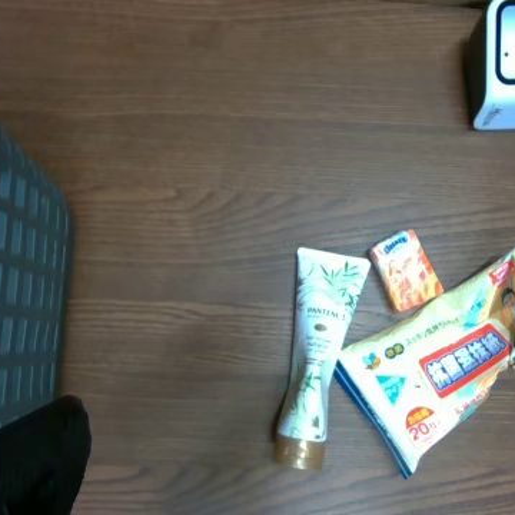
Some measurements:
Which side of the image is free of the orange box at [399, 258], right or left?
left

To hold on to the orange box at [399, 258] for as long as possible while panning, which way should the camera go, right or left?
right

